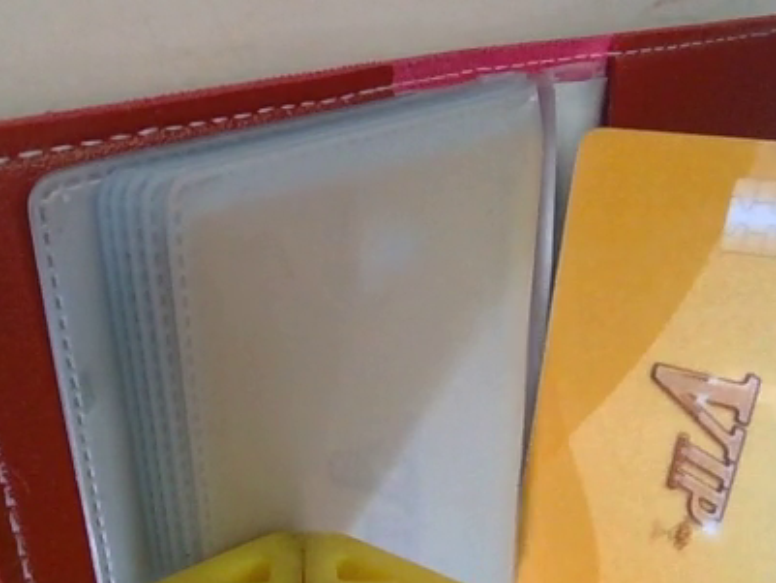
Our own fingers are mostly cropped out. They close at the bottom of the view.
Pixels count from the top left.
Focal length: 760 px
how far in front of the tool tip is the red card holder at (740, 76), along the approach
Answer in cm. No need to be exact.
7
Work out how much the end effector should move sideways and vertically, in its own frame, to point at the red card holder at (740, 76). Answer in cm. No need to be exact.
right: 8, up: 5
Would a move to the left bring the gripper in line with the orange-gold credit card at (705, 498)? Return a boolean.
False
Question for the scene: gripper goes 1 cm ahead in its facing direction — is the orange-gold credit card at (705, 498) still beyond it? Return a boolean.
True
